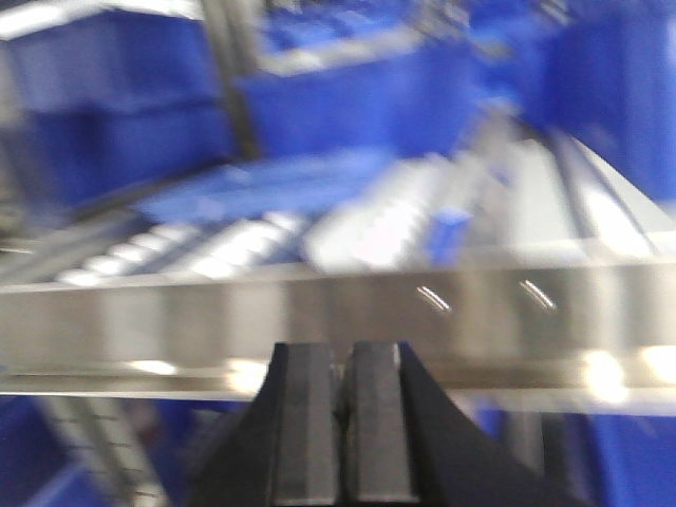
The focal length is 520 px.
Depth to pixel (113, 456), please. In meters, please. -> ~0.636 m
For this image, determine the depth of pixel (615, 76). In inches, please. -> ~18.2 in
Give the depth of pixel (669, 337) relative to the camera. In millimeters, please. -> ~285 mm
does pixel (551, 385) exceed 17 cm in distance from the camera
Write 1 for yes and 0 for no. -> 1
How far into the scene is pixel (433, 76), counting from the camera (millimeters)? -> ~736 mm
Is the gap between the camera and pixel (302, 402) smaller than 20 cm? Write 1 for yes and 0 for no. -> 1
